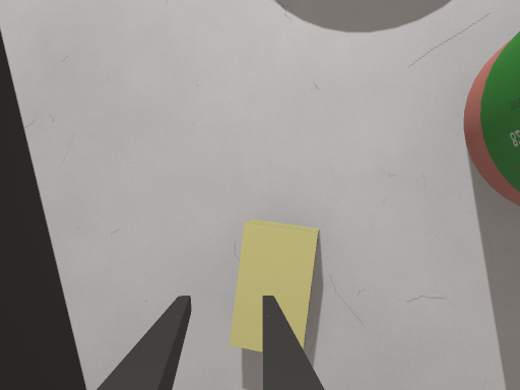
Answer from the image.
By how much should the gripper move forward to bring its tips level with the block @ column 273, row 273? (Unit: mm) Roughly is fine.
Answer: 13mm
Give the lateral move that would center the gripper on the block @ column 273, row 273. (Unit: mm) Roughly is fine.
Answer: 14mm right
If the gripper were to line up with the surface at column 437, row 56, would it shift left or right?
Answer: right
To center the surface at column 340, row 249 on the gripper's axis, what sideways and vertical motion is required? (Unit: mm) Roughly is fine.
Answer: 38mm right, then 3mm up
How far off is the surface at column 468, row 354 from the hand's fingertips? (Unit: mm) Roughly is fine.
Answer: 83mm
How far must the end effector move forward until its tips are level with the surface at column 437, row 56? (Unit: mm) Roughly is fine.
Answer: 43mm
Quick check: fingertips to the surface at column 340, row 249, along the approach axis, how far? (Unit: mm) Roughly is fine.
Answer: 27mm
